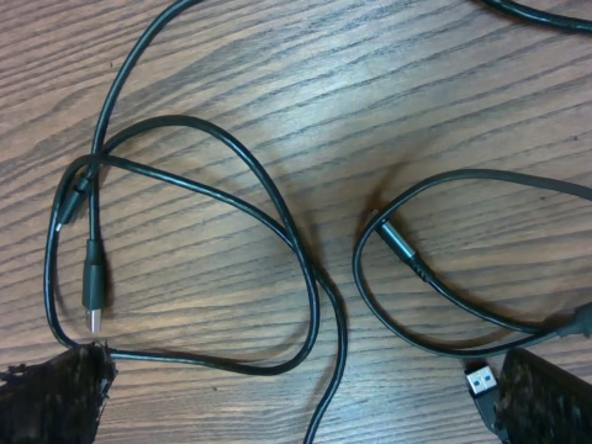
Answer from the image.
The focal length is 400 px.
- Compute the distance from the fingertips to the small plug at 95,257. Report lengths in millimeters.
- 162mm.
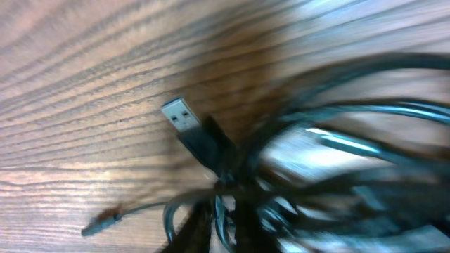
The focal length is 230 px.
- Compute the distance from the fingertips to the small connector at 176,109. Report lengths in millimeters.
- 53mm.
